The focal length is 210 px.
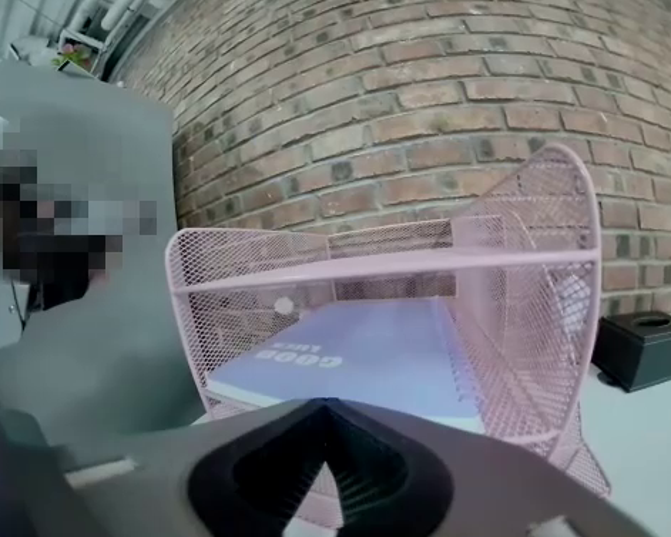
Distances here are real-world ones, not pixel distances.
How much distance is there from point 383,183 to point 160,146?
57.1cm

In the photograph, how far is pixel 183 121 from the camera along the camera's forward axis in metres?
0.538

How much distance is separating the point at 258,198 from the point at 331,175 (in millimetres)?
177

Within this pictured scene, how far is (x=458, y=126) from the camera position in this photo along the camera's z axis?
1.060 ft

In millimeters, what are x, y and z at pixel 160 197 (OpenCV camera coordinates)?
(-438, -192, 447)

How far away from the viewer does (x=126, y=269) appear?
1.172 feet

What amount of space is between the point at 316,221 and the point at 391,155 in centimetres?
18.6

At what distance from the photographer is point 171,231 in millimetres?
476

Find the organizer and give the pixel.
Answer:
(539,287)

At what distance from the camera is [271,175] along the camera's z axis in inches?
17.78

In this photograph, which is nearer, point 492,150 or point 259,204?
point 492,150

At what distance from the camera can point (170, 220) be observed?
18.63 inches

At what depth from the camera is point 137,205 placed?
1.274 ft

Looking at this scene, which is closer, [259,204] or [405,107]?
[405,107]

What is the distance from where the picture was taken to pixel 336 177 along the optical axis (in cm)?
40.5

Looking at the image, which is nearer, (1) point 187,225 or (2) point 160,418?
(2) point 160,418

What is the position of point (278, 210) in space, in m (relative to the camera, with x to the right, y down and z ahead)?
(-0.122, -0.128, 0.455)

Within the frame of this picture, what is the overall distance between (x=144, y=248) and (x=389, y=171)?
1.813 ft

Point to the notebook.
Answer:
[361, 346]
